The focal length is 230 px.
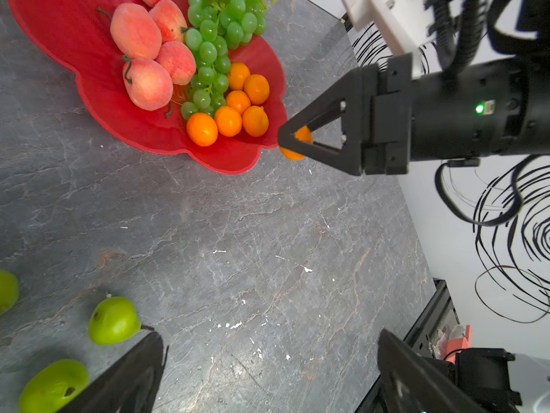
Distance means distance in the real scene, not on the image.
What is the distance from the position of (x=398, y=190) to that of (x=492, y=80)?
0.48 metres

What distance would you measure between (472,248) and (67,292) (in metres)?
0.74

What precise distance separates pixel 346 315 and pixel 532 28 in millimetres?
331

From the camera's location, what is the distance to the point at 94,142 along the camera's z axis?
202mm

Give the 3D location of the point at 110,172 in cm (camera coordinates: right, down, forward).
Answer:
(-14.8, -2.8, 20.4)

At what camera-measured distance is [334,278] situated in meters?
0.35

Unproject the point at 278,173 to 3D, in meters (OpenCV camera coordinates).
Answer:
(0.005, -0.044, 0.337)

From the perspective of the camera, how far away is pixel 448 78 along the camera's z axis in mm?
148

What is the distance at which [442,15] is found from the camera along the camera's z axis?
14.5cm

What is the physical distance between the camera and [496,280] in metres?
0.54

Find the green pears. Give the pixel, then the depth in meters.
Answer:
[114,320], 0.159 meters

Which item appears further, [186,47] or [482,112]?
[186,47]

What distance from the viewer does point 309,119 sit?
0.19 m

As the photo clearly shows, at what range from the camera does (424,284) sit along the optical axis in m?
0.54

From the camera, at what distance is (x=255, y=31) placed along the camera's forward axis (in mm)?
290

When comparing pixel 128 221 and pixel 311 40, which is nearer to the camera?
pixel 128 221

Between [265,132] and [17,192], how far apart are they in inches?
8.87

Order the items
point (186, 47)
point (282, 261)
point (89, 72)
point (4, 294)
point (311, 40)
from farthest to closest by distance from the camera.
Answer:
point (311, 40)
point (282, 261)
point (186, 47)
point (89, 72)
point (4, 294)
